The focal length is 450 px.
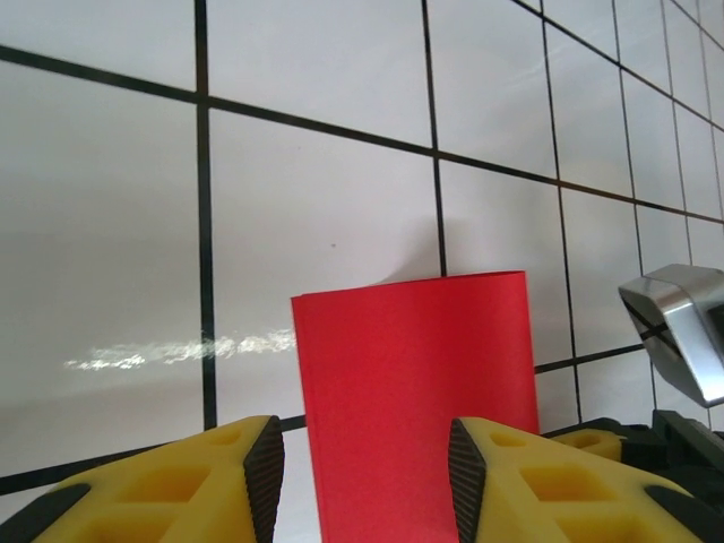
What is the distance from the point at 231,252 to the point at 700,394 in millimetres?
159

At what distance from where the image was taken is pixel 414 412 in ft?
0.54

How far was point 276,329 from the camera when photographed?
0.14m

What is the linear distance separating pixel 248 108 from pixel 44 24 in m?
0.05

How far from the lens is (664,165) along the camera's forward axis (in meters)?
0.35

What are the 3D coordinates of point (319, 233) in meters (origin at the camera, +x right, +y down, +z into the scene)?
(-0.014, -0.014, 0.154)

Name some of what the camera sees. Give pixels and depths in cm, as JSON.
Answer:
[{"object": "flat red paper", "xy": [419, 373], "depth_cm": 16.5}]

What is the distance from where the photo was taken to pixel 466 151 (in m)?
0.21

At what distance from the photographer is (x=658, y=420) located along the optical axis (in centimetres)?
18.6

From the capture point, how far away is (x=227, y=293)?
13.3cm

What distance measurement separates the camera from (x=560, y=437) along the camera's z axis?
7.50 inches

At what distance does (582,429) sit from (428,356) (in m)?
0.09

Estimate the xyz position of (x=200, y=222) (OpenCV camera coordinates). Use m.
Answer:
(-0.046, -0.015, 0.130)

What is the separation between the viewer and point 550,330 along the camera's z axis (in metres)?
0.23

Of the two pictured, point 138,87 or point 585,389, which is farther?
point 585,389

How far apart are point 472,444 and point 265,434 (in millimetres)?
37

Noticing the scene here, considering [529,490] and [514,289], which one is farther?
[514,289]

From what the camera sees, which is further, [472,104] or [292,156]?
[472,104]
